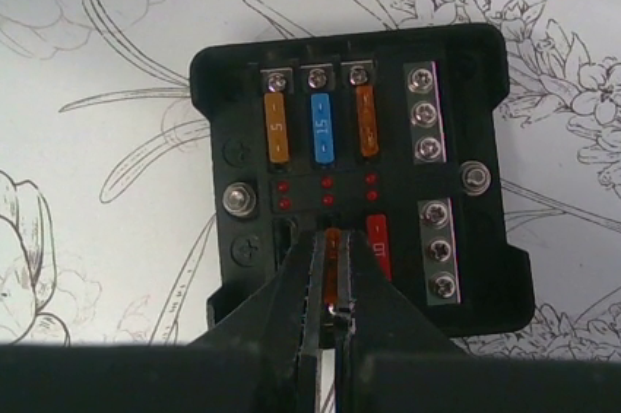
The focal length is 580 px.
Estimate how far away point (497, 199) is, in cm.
16.6
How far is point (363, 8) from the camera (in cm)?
19.3
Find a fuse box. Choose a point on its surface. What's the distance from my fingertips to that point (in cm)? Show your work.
Where the fingertips would meet: pixel (315, 246), depth ≈ 14.9 cm
Fuse box: pixel (355, 174), depth ≈ 16.0 cm
Ahead = object depth - fingertip depth = 16.0 - 14.9 = 1.1 cm
Right of the fingertips ≈ 1.1 cm
Down from the fingertips ≈ -1.9 cm
Distance = √(ahead² + right² + down²) = √(1.1² + 1.1² + (-1.9)²) = 2.5 cm
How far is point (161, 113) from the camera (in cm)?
19.1
